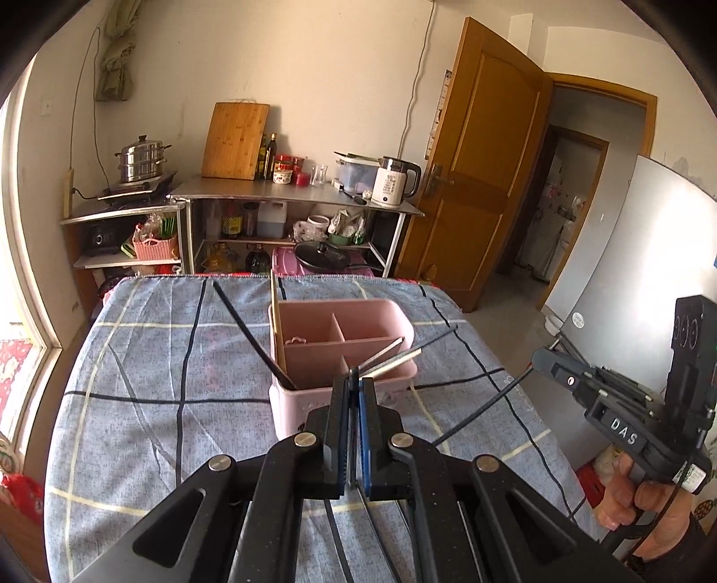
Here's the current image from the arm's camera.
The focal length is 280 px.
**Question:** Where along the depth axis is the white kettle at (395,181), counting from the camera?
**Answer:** roughly 45.4in

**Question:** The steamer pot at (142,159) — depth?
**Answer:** roughly 32.3in

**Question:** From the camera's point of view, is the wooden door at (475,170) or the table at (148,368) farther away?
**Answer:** the wooden door

